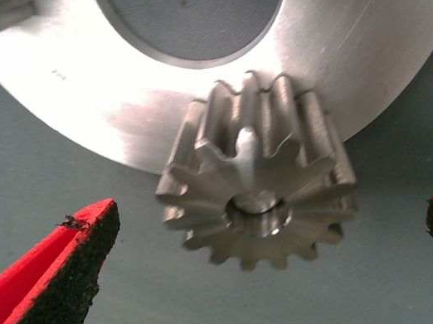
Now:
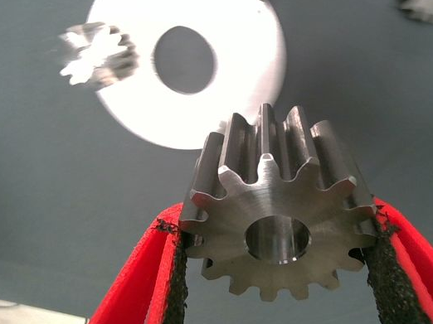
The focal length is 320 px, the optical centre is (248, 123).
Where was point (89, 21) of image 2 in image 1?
out of view
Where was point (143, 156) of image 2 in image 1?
[109, 164]
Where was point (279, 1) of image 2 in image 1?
out of view
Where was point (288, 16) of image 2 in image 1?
out of view
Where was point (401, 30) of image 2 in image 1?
out of view
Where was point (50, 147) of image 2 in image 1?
out of view
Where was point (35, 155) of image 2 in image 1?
out of view
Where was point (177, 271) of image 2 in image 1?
on the gripper
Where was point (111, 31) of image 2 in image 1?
out of view
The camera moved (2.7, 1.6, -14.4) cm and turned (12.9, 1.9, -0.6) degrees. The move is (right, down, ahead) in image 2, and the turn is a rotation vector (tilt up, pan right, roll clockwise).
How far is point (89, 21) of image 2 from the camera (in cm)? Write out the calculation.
Same point in image 1: out of view, so can't triangulate
Depth by eye ≈ 21.8 cm
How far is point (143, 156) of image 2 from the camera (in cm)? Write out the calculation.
Same point in image 1: (109, 164)
Lens distortion: small
With the camera's turn undone = (109, 164) rotated by (-12.9, -1.9, 0.6) degrees = (87, 240)
Disparity in y = 240 − 156 = 84 px
Pixels from centre = 240 − 123 = 117 px
Depth = (focal length × move down − pixels from centre × move ahead) ÷ disparity = (320 × 1.6 − 117 × (-14.4)) ÷ 84 = (512 − (-1684.8)) ÷ 84 = 2196.8 ÷ 84 = 26.2 cm
